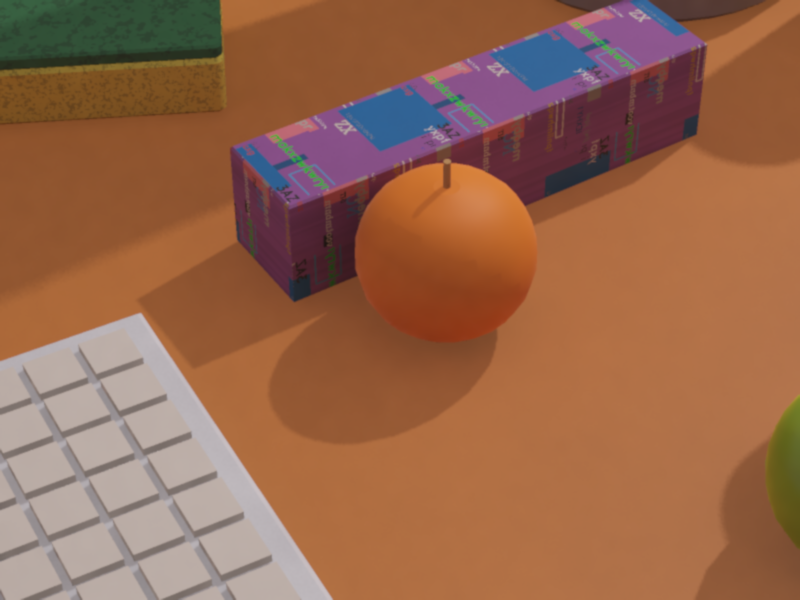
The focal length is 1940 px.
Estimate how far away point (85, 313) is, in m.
0.66
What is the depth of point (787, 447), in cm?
55.5
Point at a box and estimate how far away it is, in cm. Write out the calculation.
Pixel: (475, 116)
Opposite edges: (237, 234), (705, 58)
Span in pixels = √((705 - 237)² + (234 - 58)²) = 500 px
Actual span ≈ 18.4 cm
Depth = focal length · actual span / span in pixels = 1940 · 18.4 / 500 = 71.4 cm
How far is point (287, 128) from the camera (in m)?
0.67
